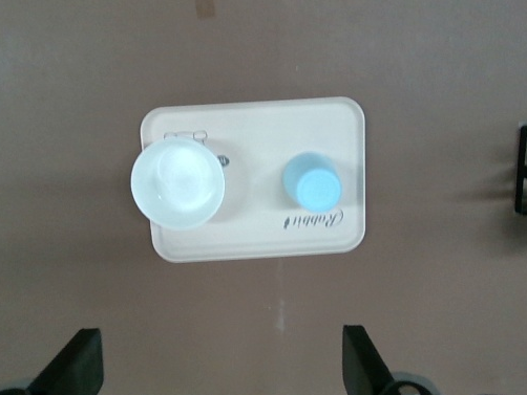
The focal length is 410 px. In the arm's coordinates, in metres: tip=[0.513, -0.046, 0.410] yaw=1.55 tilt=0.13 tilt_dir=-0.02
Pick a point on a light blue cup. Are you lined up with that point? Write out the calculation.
Light blue cup: pixel (311, 180)
Spot straight below the gripper: (242, 160)
Offset right in the image ≈ 0.083 m
Offset up in the image ≈ -0.010 m
Image right, in the arm's axes = (cos(yaw), sin(yaw)) = (cos(1.55), sin(1.55)) = (0.021, 1.000)
Image up, in the arm's axes = (-sin(yaw), cos(yaw)) = (-1.000, 0.021)
Move = offset right × image right + offset up × image up = 0.083 × (0.021, 1.000) + (-0.010) × (-1.000, 0.021) = (0.012, 0.083) m
Goal = tip + move = (0.513, -0.046) + (0.012, 0.083) = (0.525, 0.037) m
Length of the move = √(0.012² + 0.083²) = 0.084 m
Lined up (within 0.02 m)? 0.084 ≥ 0.02, so no
